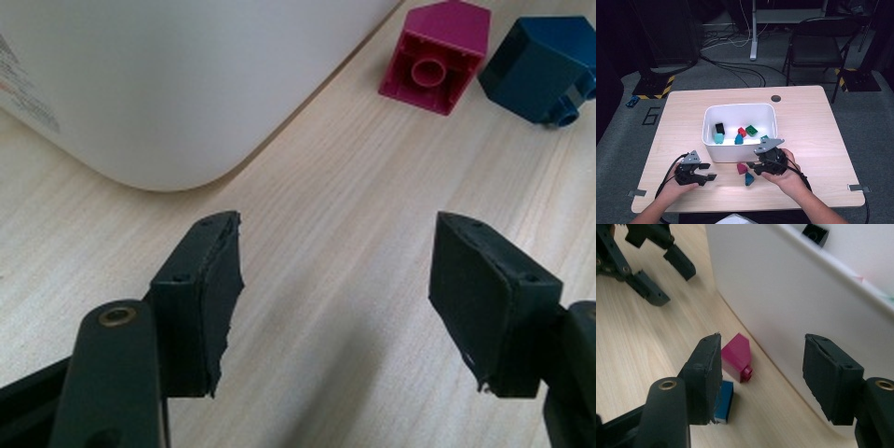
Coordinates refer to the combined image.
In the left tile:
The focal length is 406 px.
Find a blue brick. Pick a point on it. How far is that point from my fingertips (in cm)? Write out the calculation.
Where the fingertips would meet: at (338, 251), depth: about 11.4 cm
Blue brick: at (547, 70), depth: about 16.0 cm
Forward = object depth - fingertip depth = 16.0 - 11.4 = 4.6 cm
Right of the fingertips: about 8.8 cm
Down from the fingertips: about -6.9 cm
Distance = sqrt(forward^2 + right^2 + down^2) = sqrt(4.6^2 + 8.8^2 + (-6.9)^2) = 12.1 cm
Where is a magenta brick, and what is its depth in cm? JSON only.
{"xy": [437, 58], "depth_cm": 15.1}
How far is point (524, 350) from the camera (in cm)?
6.1
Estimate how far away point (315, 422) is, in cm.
11.2
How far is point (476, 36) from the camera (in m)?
0.15
